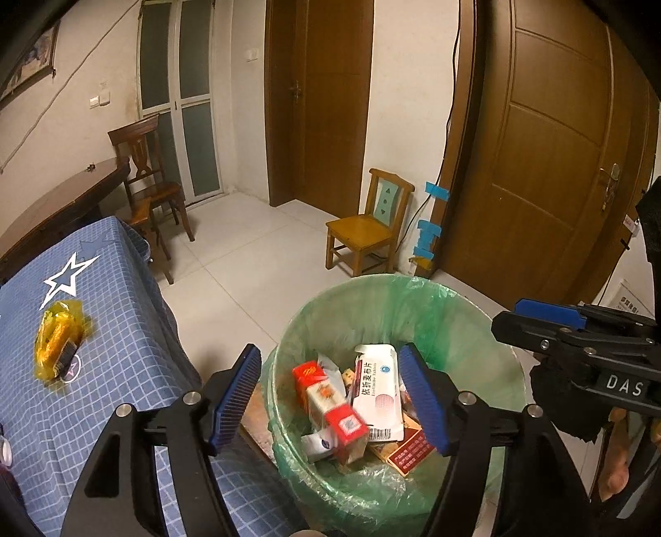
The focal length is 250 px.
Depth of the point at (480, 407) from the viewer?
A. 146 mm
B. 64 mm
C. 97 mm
B
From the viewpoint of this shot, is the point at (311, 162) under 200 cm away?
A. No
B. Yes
B
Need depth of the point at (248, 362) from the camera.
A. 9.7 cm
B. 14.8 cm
A
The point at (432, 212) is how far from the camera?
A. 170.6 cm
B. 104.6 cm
B
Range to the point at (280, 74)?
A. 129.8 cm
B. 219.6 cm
A
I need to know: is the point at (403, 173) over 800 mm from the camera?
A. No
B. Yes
B
